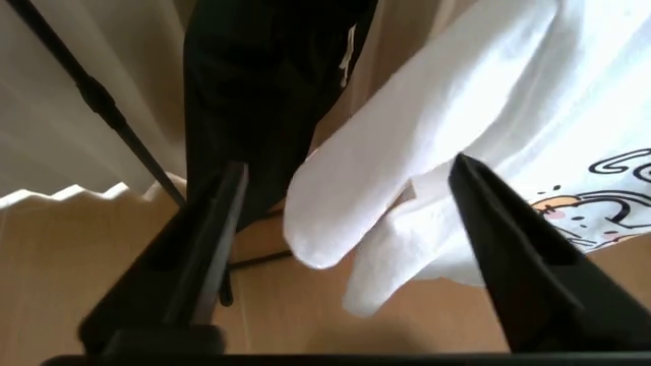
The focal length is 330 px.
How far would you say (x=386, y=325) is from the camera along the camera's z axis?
1.092m

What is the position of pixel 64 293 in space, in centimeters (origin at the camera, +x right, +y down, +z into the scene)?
(-88.9, 37.8, 113.2)

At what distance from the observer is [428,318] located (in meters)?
1.104

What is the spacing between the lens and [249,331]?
1.079 metres

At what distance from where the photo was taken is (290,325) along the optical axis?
1.091 m

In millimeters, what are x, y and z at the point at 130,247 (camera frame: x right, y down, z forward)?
(-713, 237, 1222)

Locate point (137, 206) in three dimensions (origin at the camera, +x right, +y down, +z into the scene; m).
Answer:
(-0.734, 0.093, 1.309)

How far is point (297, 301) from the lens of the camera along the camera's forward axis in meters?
1.130

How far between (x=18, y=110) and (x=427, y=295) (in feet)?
4.285

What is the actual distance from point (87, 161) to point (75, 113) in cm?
27.3

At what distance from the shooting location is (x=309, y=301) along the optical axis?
1.132 m

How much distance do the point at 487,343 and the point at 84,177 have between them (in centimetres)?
149.3

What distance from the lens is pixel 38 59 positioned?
70.9cm

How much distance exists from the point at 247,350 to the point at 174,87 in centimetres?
80.7

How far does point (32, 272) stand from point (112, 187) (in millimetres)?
384

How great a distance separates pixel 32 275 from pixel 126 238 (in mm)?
317

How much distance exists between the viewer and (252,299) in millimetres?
1133

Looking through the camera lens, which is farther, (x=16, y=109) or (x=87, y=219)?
(x=87, y=219)

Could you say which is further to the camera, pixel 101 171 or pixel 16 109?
pixel 101 171

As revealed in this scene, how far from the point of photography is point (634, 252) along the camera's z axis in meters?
1.213

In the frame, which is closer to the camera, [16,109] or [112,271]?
[16,109]
